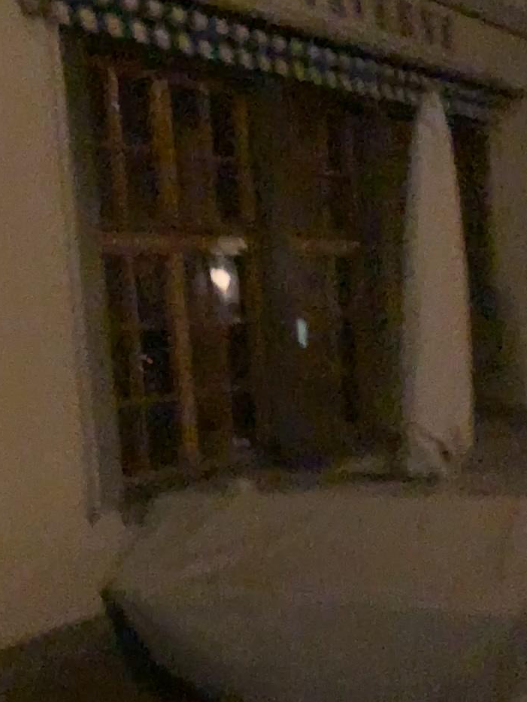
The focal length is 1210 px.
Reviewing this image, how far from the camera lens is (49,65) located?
197 inches

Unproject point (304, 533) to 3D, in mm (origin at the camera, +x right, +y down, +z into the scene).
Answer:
(157, 710, 4704)

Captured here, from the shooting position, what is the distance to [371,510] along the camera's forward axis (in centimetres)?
457

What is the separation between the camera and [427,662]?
4122 millimetres

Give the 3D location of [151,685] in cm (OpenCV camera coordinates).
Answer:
(-46, 137, 491)

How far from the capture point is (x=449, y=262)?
476 centimetres

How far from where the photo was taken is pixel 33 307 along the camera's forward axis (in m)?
4.83

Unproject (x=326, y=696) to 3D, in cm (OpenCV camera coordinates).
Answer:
(23, 126, 438)

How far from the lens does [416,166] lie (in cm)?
479

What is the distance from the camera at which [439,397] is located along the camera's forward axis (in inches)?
185

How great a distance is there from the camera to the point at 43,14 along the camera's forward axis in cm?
499

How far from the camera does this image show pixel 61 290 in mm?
4963
